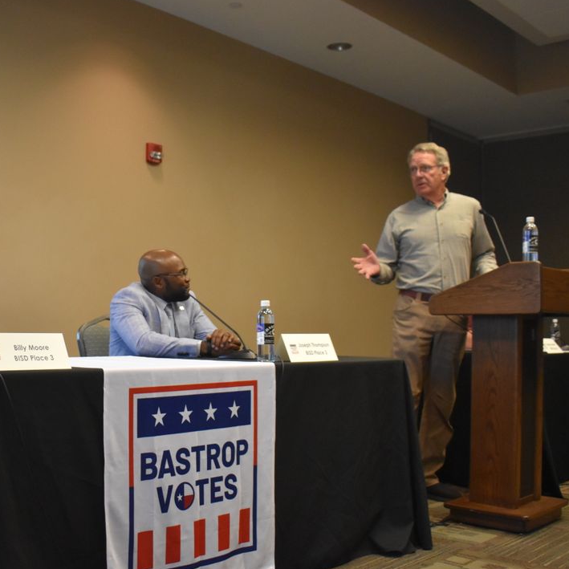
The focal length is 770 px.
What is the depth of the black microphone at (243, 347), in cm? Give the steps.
Edge pixels: (192, 291), (244, 358)
Real size across the line of sight ≈ 27.8 cm
Apparent size = √((244 − 192)² + (358 − 291)²) = 85 px
Distance from the camera = focal length × real size ÷ apparent size = 770 × 27.8 ÷ 85 = 251.8 cm
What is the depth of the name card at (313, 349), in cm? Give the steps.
Edge pixels: (284, 347), (334, 346)
Real size across the line of sight ≈ 16.0 cm
Apparent size = √((334 − 284)² + (347 − 346)²) = 50 px
Distance from the camera = focal length × real size ÷ apparent size = 770 × 16.0 ÷ 50 = 246.4 cm
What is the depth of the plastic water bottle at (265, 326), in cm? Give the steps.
Edge pixels: (264, 299), (266, 361)
Real size across the line of sight ≈ 19.8 cm
Apparent size = √((266 − 264)² + (361 − 299)²) = 62 px
Distance from the camera = focal length × real size ÷ apparent size = 770 × 19.8 ÷ 62 = 245.9 cm
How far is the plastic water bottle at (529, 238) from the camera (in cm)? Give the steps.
Edge pixels: (530, 216), (530, 261)
Real size across the line of sight ≈ 19.7 cm
Apparent size = 261 − 216 = 45 px
Distance from the camera = focal length × real size ÷ apparent size = 770 × 19.7 ÷ 45 = 337.1 cm
